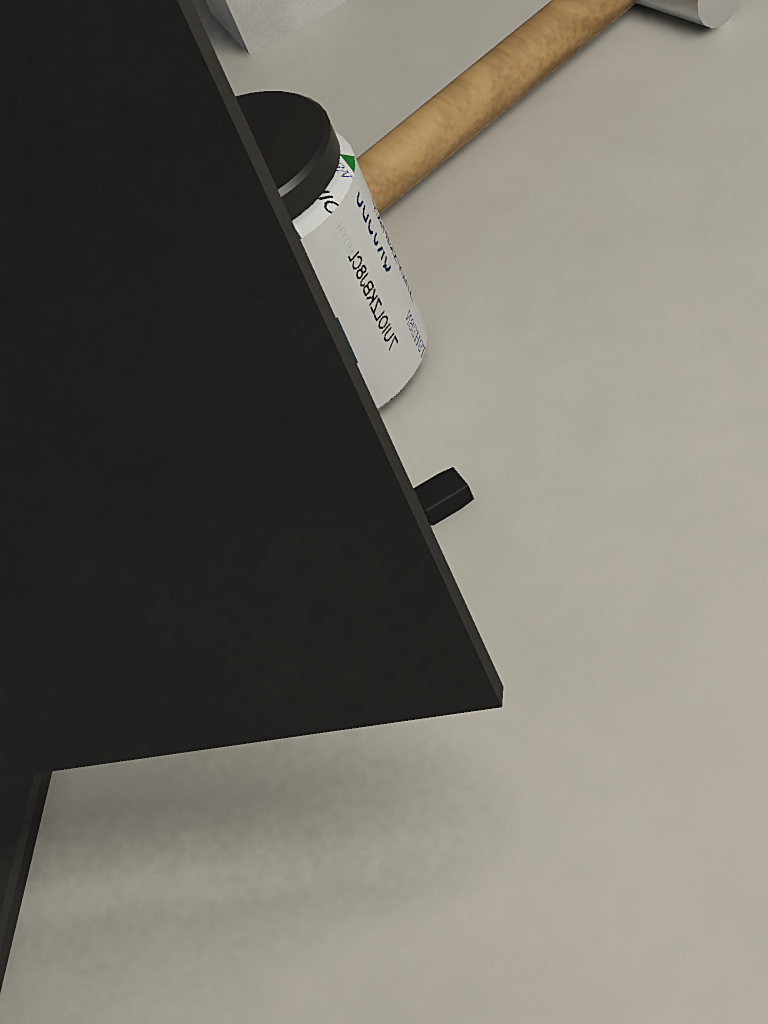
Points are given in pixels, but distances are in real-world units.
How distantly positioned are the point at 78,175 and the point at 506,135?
1.588ft

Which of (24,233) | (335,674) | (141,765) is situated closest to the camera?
(24,233)

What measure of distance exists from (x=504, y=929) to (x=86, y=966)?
145 mm

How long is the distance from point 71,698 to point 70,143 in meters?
0.212

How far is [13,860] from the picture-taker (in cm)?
79.8

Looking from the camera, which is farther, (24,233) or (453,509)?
(453,509)

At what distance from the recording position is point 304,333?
1.932ft

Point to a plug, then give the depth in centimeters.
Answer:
(443, 495), 85.7 centimeters

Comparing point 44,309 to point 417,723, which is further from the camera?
point 417,723

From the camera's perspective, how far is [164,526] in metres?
0.646

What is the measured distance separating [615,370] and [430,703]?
237mm

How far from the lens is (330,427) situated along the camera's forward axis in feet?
2.008

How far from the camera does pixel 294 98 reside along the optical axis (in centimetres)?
87.9

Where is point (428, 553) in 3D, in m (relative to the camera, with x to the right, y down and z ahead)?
(0.012, 0.012, 0.644)

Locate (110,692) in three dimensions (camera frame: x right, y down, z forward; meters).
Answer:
(-0.083, 0.055, 0.701)

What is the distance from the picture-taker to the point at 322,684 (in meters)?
0.690

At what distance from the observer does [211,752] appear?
0.817m

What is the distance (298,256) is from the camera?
0.573m
